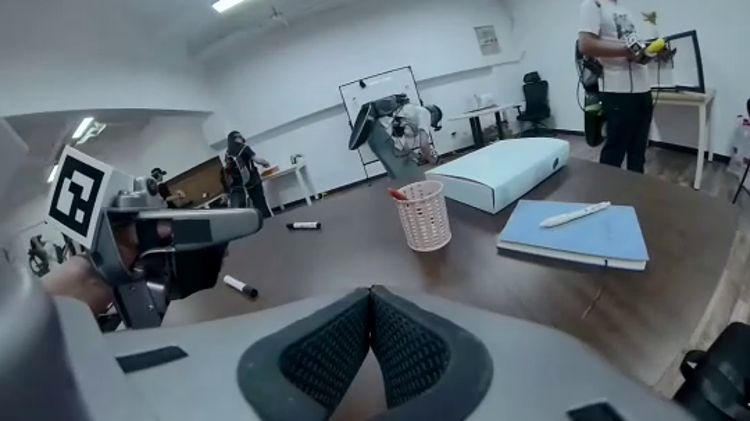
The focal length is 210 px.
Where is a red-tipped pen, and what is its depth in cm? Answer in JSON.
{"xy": [400, 195], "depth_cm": 34.1}
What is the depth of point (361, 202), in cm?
67.3
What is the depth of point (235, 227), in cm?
15.9
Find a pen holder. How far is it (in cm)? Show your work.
Position in the image: (421, 216)
Edge pixels: (401, 223), (446, 209)
Span in the image = sqrt((446 - 401)**2 + (223 - 209)**2) = 47 px
Real span ~ 7.8 cm
Distance from the camera = focal length * real span / span in the image = 210 * 7.8 / 47 = 34.9 cm
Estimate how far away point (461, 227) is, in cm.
37.4
